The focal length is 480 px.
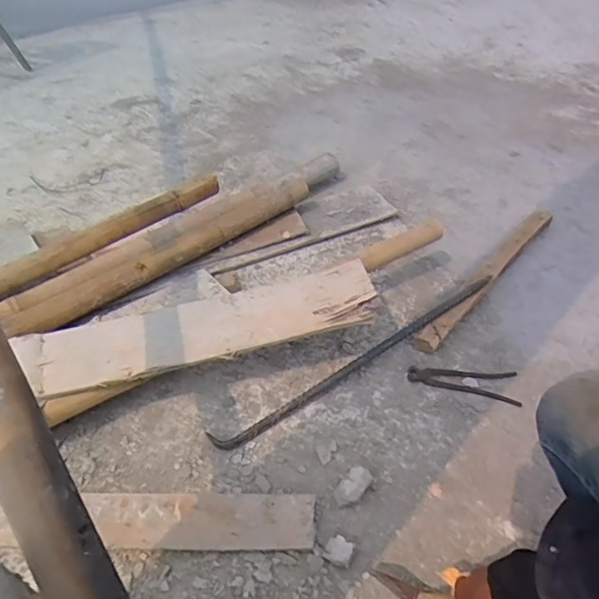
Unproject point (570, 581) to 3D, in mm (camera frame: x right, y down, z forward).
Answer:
(235, 245, 413)

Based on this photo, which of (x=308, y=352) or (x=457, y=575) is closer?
(x=457, y=575)

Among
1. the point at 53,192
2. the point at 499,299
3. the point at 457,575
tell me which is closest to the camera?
the point at 457,575

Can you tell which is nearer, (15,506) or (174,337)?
(15,506)

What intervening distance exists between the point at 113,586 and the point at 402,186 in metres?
1.260

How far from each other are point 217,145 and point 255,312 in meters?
1.009

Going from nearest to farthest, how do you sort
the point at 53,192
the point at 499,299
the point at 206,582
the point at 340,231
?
the point at 206,582, the point at 499,299, the point at 340,231, the point at 53,192

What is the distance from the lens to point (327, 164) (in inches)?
56.32

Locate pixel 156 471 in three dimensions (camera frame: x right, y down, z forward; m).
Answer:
(-0.257, 0.310, 0.859)

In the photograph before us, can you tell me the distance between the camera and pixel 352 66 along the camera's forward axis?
209.6 centimetres

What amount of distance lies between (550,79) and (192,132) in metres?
1.451

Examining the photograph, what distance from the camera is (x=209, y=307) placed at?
3.166 ft

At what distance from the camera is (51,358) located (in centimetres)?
90.6

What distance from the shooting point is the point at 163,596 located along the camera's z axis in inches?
28.00

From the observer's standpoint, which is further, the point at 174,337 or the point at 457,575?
the point at 174,337

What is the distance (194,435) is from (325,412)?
255 millimetres

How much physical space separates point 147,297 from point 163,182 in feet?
1.837

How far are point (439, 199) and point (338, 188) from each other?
1.003ft

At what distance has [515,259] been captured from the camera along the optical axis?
1183 mm

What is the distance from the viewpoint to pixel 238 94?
2.023m

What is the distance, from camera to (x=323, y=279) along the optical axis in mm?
985

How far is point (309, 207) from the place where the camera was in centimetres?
140.2

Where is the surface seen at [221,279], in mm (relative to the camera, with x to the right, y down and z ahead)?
(-196, -51, 1191)
